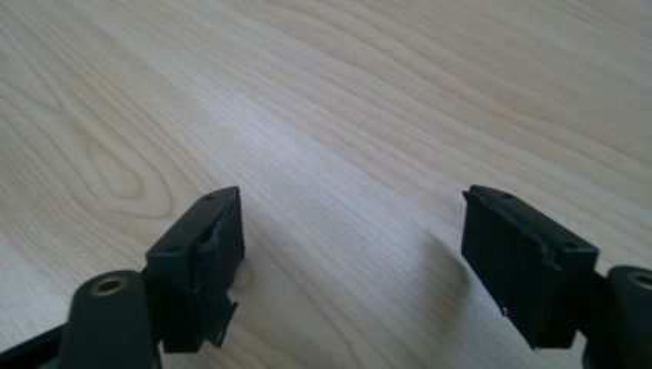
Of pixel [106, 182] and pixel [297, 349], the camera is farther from pixel [106, 182].
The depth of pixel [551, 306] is 6 centimeters.
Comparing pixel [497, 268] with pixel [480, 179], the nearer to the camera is pixel [497, 268].
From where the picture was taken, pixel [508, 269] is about 7 centimeters away.
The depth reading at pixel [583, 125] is 14 centimeters.
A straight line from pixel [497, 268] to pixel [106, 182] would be 12 centimeters long.
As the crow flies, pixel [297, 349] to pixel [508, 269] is 6 centimeters.
